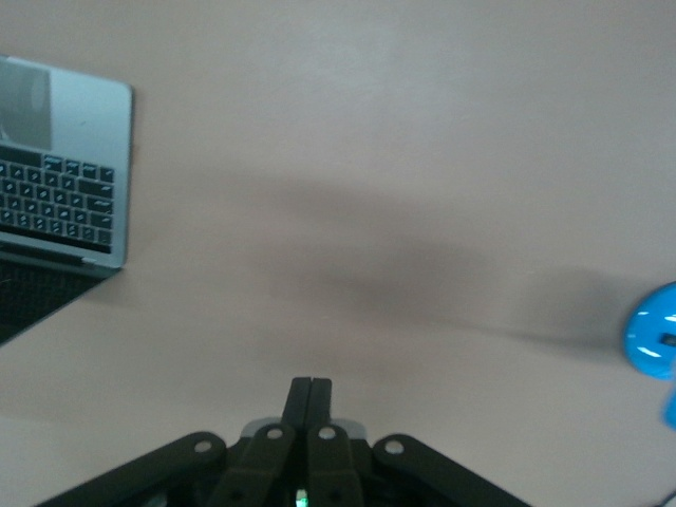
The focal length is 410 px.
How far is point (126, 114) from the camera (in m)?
0.43
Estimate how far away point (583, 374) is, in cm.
53.9
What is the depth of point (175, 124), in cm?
44.4
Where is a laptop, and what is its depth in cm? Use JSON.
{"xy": [64, 118], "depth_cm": 43.6}
